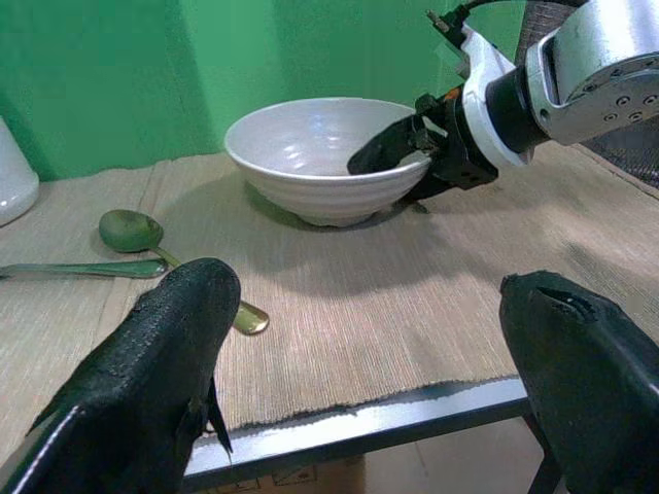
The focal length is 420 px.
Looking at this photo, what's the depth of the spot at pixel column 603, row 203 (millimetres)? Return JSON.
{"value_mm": 319}
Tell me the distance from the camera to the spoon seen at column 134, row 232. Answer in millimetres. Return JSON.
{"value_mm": 310}
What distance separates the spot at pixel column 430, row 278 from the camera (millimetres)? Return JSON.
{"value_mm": 260}
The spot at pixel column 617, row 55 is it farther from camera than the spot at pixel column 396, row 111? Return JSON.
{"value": false}
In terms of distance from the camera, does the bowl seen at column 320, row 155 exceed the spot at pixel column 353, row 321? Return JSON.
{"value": true}
